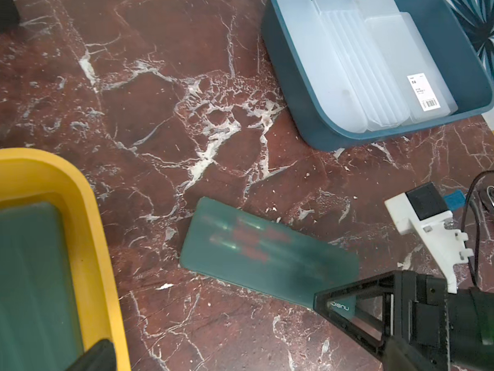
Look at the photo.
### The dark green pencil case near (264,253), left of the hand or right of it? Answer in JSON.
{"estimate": "right"}

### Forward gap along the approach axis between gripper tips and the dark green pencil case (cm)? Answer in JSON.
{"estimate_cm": 17.7}

